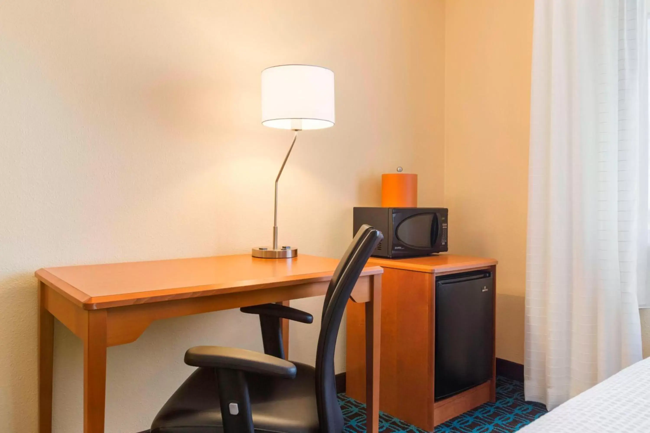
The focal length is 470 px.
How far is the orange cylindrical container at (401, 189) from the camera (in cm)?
243.4
